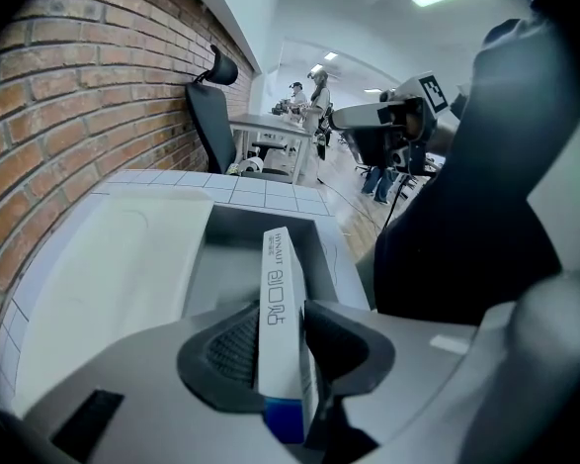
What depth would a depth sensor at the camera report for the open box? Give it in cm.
17.7 cm.
